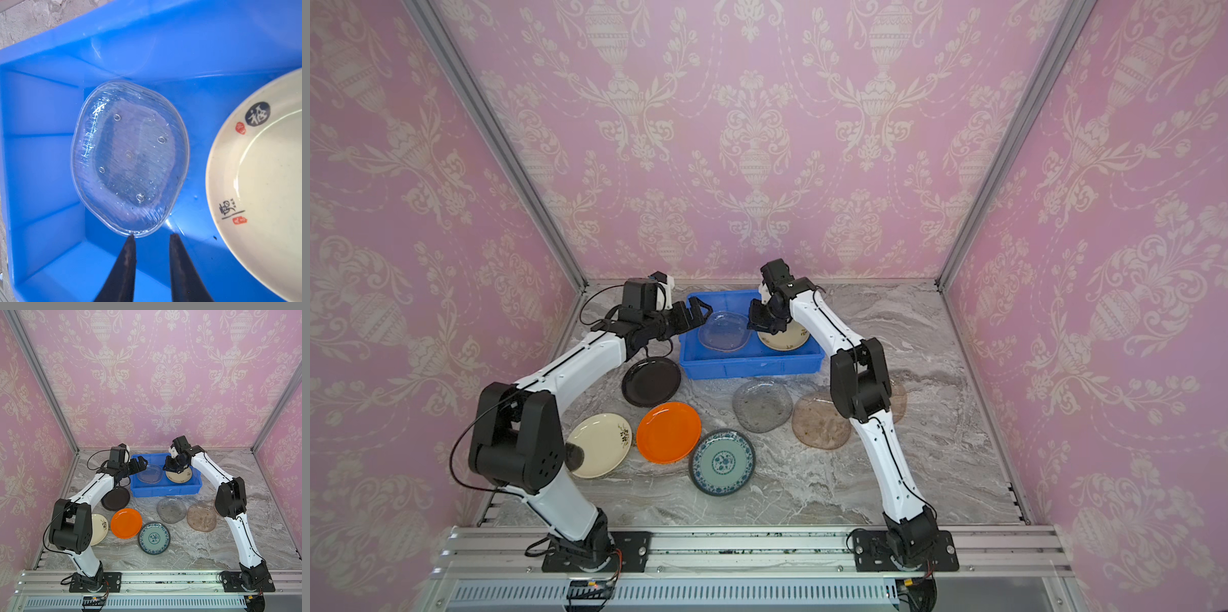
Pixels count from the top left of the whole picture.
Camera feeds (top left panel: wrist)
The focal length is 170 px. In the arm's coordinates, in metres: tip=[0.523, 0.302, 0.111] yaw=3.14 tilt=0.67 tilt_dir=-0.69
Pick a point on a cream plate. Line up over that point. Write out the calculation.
Cream plate: at (300, 182)
Spot straight below the gripper: (194, 197)
Offset right in the picture ≈ 0.077 m
Offset up in the picture ≈ 0.024 m
Picture right, in the arm's axes = (cos(yaw), sin(yaw)) = (cos(3.14), sin(3.14)) = (-1.000, 0.002)
Picture up, in the arm's axes = (-sin(yaw), cos(yaw)) = (-0.002, -1.000)
Move = offset right × picture right + offset up × picture up = 0.077 × (-1.000, 0.002) + 0.024 × (-0.002, -1.000) = (-0.077, -0.024) m
Target = tip + move = (0.523, 0.302) + (-0.077, -0.024) = (0.446, 0.278) m
Distance to move = √((-0.077)² + (-0.024)²) = 0.081 m
Lined up before the move (within 0.02 m)? 0.081 ≥ 0.02, so no
